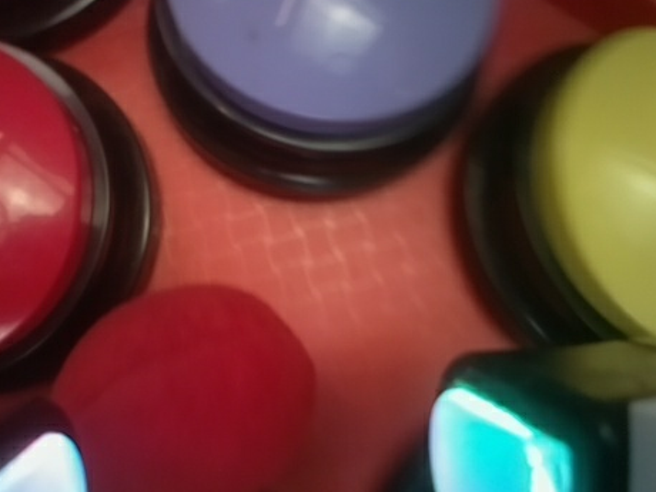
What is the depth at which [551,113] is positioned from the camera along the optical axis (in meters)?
0.103

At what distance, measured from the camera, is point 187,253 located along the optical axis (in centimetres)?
11.6

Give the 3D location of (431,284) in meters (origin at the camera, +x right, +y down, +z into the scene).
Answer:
(0.026, 0.010, 0.124)

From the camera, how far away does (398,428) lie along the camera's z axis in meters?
0.118

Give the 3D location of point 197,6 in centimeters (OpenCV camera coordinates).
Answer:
(-2.5, -4.8, 9.0)

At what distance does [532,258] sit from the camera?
0.105 metres

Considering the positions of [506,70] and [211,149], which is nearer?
[211,149]

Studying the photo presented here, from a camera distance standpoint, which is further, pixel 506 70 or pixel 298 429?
pixel 506 70

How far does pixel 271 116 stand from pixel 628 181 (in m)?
0.072

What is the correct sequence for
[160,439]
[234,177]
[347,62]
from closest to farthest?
[160,439] < [347,62] < [234,177]

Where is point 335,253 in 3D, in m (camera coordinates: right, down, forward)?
(0.002, 0.002, 0.121)

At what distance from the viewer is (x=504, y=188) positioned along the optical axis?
0.361 feet

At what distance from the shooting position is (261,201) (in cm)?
12.0

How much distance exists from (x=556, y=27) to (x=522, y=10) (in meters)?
0.011

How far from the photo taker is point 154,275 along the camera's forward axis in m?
0.114

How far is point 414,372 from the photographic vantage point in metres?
0.120

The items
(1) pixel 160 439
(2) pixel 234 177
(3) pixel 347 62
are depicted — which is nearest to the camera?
(1) pixel 160 439

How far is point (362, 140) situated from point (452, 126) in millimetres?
27

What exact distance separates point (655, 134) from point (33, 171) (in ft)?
0.407

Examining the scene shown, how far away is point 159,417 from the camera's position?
7.4cm

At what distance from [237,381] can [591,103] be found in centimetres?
9.0

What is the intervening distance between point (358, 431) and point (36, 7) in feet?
0.429
